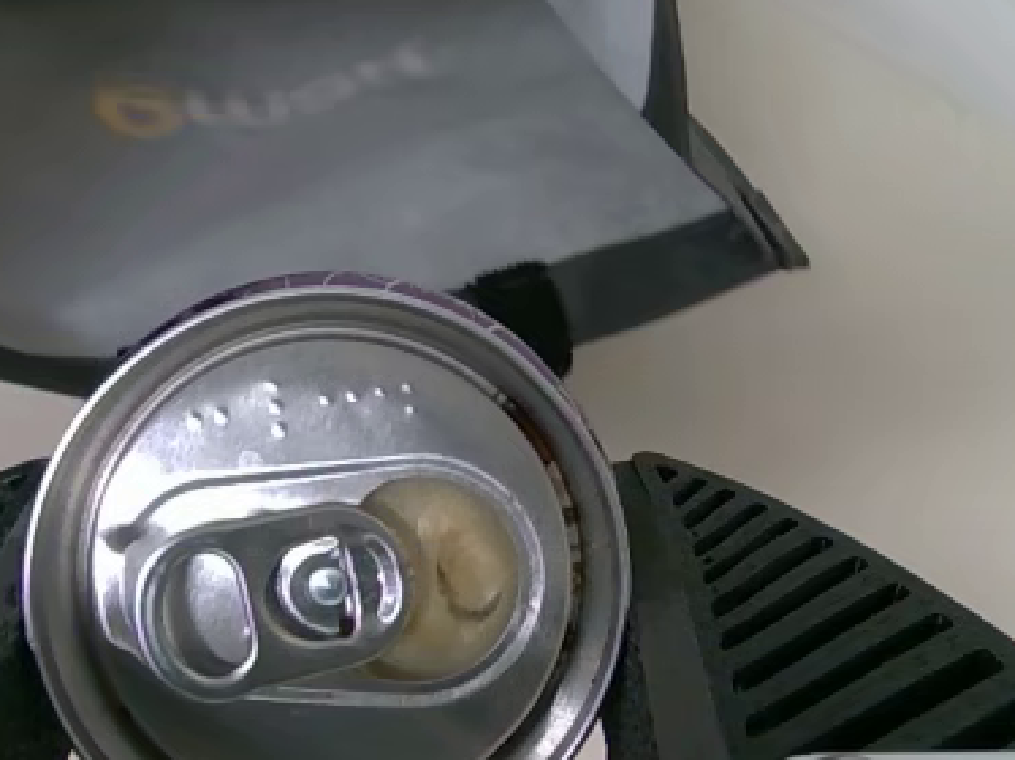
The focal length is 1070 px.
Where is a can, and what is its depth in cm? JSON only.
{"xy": [327, 574], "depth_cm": 9.3}
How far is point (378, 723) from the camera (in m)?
0.096
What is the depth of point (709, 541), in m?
0.101
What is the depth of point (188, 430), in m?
0.097
